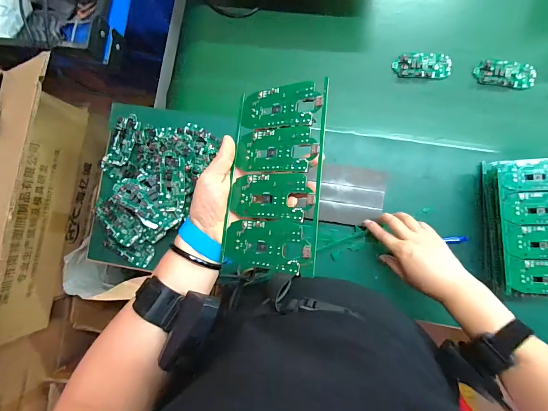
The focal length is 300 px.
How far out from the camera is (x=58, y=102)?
0.613 metres

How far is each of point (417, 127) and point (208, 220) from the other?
0.409m

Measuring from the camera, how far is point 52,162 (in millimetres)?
631

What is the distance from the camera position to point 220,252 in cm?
32.8

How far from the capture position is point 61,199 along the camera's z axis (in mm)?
666

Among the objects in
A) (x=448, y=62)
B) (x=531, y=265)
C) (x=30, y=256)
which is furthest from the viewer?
(x=30, y=256)

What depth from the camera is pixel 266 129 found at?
0.321 m

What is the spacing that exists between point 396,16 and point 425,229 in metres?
0.399

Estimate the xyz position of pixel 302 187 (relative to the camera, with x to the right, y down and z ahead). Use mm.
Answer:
(27, -18, 287)

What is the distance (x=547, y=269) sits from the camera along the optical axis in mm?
423

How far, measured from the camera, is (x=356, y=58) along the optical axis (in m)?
0.540

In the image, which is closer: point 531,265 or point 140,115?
point 531,265

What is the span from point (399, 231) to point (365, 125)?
0.206 metres

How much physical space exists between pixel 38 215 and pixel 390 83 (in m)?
0.728

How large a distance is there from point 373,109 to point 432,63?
0.126 metres

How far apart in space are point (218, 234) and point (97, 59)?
412 mm

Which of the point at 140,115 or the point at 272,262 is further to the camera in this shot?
the point at 140,115

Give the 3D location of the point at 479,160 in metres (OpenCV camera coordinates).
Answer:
(0.349, -0.078, 0.507)

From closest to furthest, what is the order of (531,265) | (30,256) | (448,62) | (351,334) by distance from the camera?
(351,334) < (531,265) < (448,62) < (30,256)

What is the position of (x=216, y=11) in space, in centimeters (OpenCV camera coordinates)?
(-11.2, -37.8, 56.8)

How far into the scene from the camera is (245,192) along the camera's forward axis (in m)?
0.322

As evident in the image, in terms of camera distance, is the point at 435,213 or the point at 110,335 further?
the point at 435,213

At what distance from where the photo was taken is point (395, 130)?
52.3 cm
